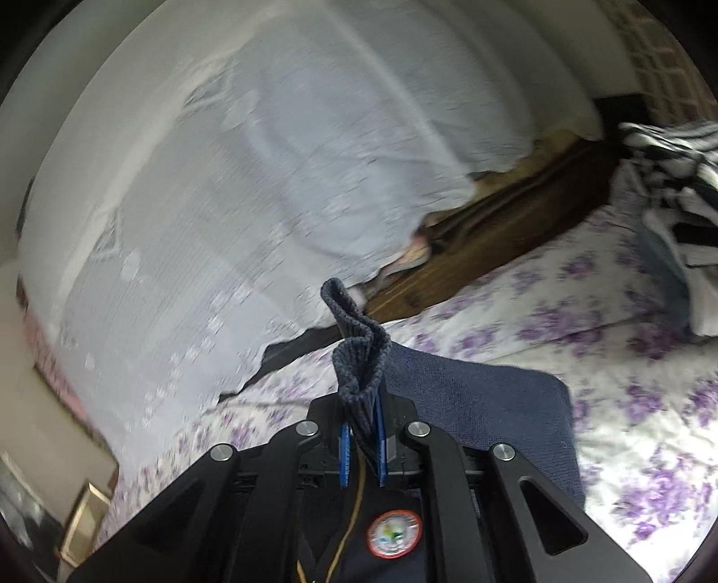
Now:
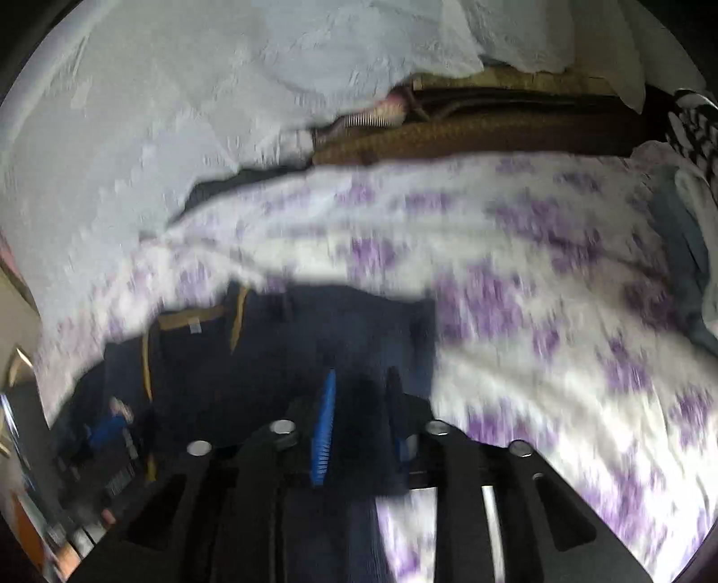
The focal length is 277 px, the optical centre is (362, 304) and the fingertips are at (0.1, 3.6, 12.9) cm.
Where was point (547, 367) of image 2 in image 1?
[583, 427]
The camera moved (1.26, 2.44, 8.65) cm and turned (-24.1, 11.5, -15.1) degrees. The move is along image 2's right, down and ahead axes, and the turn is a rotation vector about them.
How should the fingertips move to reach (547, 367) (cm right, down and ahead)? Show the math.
Same point in image 1: (583, 427)
Lens distortion: too large to triangulate
Depth: about 12.7 cm
Right of the camera: about 10.4 cm
Down from the camera: about 3.6 cm
From the fingertips = (right, down, depth) - fingertips = (10.4, 3.6, 12.7) - (0.1, 3.6, 12.9) = (10.3, 0.0, -0.2) cm
If I closed now, would that point be between the fingertips? no
